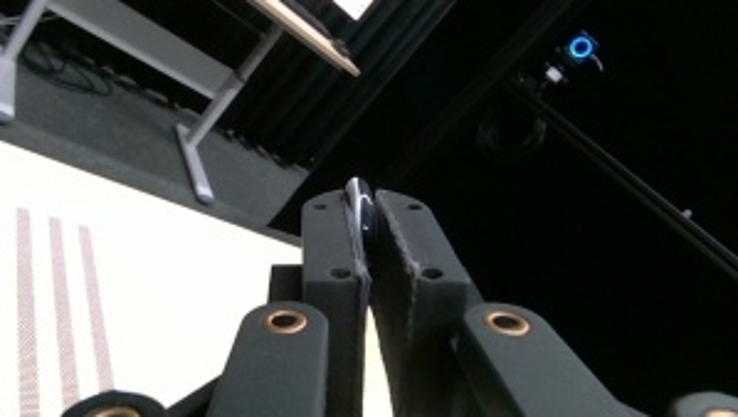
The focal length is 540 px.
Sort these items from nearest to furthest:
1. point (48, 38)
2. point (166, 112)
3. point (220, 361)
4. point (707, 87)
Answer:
point (220, 361) → point (707, 87) → point (48, 38) → point (166, 112)

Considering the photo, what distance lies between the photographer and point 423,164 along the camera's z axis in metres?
1.801

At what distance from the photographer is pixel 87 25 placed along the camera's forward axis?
1.767 metres

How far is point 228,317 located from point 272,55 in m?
2.188

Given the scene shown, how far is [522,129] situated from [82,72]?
1.702 metres

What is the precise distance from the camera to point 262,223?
221.2 centimetres

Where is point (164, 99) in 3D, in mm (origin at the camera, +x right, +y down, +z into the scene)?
(-957, -507, 2408)

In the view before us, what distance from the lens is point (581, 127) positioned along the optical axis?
160.7cm

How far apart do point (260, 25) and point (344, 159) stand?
838 millimetres

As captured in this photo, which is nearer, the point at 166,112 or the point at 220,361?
the point at 220,361

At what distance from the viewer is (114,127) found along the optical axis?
6.358ft

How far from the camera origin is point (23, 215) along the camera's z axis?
1.153ft

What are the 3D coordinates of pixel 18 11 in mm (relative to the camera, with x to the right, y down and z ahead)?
(-1334, -753, 1891)

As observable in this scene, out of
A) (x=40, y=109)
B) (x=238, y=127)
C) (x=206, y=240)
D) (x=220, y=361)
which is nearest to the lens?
(x=220, y=361)

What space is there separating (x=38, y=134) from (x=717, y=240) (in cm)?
185.1

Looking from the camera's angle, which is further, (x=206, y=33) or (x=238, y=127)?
(x=238, y=127)

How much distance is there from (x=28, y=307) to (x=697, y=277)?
1406mm

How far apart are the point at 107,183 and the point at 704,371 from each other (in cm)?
132.5

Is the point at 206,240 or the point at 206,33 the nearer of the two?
the point at 206,240

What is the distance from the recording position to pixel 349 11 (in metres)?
2.153

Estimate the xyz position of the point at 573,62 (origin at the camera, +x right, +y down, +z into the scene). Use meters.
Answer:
(0.610, -0.439, 1.672)

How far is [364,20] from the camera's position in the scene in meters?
2.525

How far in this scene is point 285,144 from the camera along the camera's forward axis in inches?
110.20
